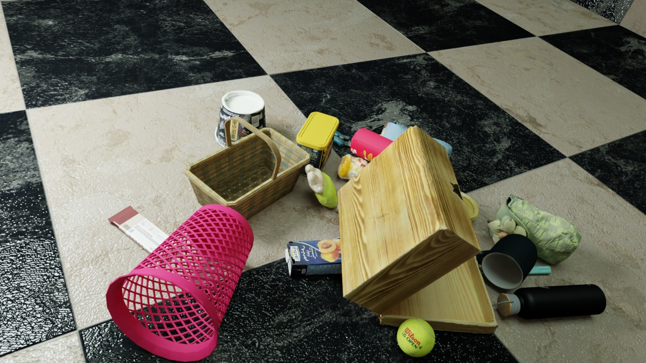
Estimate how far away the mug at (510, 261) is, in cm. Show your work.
Edge pixels: (486, 278), (535, 245)
True size across the view ≈ 12.3 cm
Apparent size = √((535 - 486)² + (278 - 245)²) = 59 px
Focal length ≈ 460 px
Distance = focal length · true size / apparent size = 460 · 12.3 / 59 = 95.9 cm
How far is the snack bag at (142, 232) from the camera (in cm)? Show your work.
Edge pixels: (118, 212), (159, 245)
True size across the view ≈ 10.4 cm
Apparent size = √((159 - 118)² + (245 - 212)²) = 53 px
Distance = focal length · true size / apparent size = 460 · 10.4 / 53 = 90.3 cm
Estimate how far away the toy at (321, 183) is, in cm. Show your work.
Edge pixels: (309, 164), (335, 207)
True size across the view ≈ 11.5 cm
Apparent size = √((335 - 309)² + (207 - 164)²) = 50 px
Distance = focal length · true size / apparent size = 460 · 11.5 / 50 = 105.8 cm
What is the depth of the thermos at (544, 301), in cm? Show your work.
Edge pixels: (495, 305), (605, 299)
True size across the view ≈ 21.9 cm
Apparent size = √((605 - 495)² + (305 - 299)²) = 110 px
Distance = focal length · true size / apparent size = 460 · 21.9 / 110 = 91.6 cm
